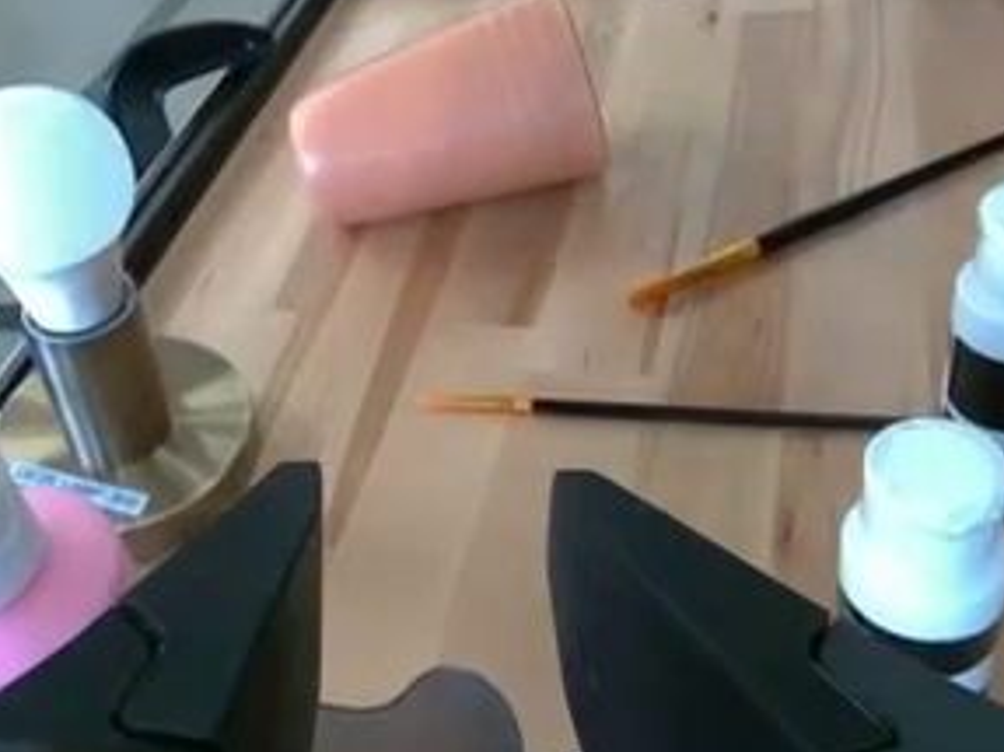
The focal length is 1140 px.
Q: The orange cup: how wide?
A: 0.069 m
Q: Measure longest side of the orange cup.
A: 0.124 m
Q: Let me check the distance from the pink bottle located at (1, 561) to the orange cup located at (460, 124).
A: 0.317 m
